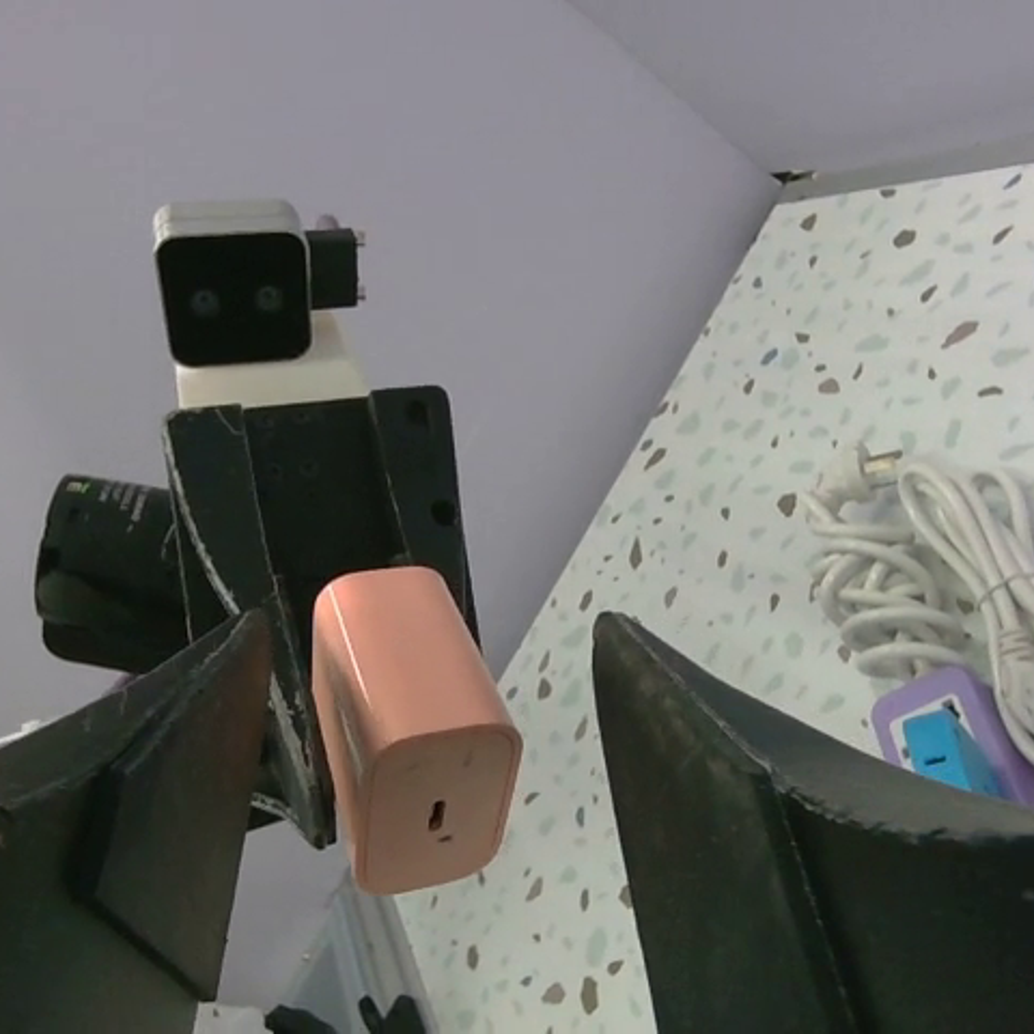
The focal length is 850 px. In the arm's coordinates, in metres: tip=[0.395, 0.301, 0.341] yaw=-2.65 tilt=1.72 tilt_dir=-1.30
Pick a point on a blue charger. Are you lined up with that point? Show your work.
Blue charger: at (944, 752)
Going straight down, the gripper lands at: (429, 631)
Offset right in the image ≈ -0.011 m (measured in the arm's xy plane; from this camera angle, the point appears right of the landing spot)
Offset up in the image ≈ 0.091 m (measured in the arm's xy plane; from this camera angle, the point appears below the landing spot)
Image right, in the arm's axes = (cos(yaw), sin(yaw)) = (cos(-2.65), sin(-2.65)) = (-0.882, -0.472)
Image up, in the arm's axes = (-sin(yaw), cos(yaw)) = (0.472, -0.882)
Move = offset right × image right + offset up × image up = -0.011 × (-0.882, -0.472) + 0.091 × (0.472, -0.882) = (0.053, -0.075) m
Goal = tip + move = (0.395, 0.301) + (0.053, -0.075) = (0.448, 0.226) m
Distance to move = √(0.053² + (-0.075)²) = 0.092 m
Lined up (within 0.02 m)? 0.092 ≥ 0.02, so no
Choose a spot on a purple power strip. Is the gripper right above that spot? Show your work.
Purple power strip: at (953, 690)
Going straight down, the gripper lands at: (429, 631)
Offset right in the image ≈ -0.011 m (measured in the arm's xy plane; from this camera angle, the point appears right of the landing spot)
Offset up in the image ≈ 0.151 m (measured in the arm's xy plane; from this camera angle, the point appears below the landing spot)
Image right, in the arm's axes = (cos(yaw), sin(yaw)) = (cos(-2.65), sin(-2.65)) = (-0.882, -0.472)
Image up, in the arm's axes = (-sin(yaw), cos(yaw)) = (0.472, -0.882)
Move = offset right × image right + offset up × image up = -0.011 × (-0.882, -0.472) + 0.151 × (0.472, -0.882) = (0.081, -0.128) m
Goal = tip + move = (0.395, 0.301) + (0.081, -0.128) = (0.476, 0.173) m
Distance to move = √(0.081² + (-0.128)²) = 0.151 m
Lined up (within 0.02 m)? 0.151 ≥ 0.02, so no
